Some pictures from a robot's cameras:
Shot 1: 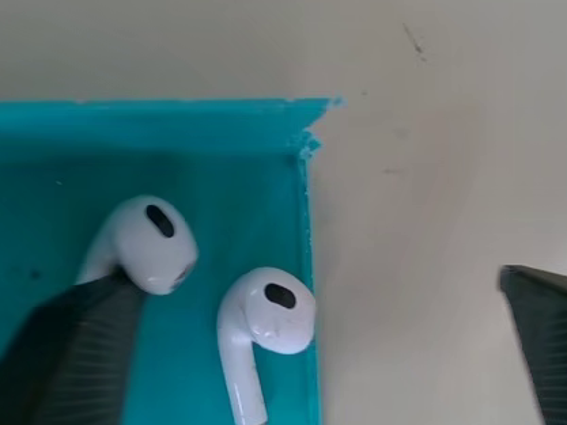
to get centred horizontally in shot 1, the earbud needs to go right.
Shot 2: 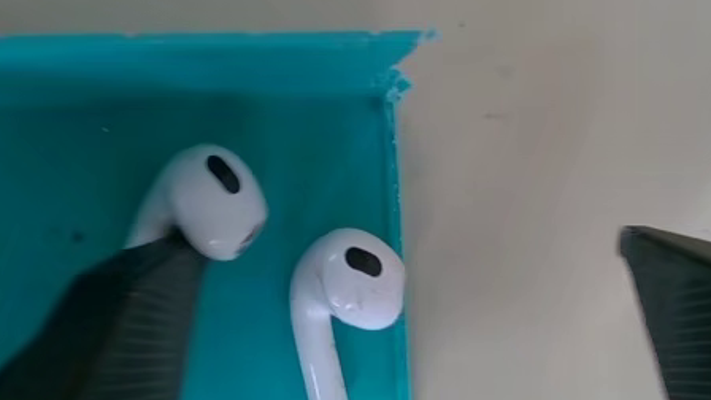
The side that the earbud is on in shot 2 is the left.
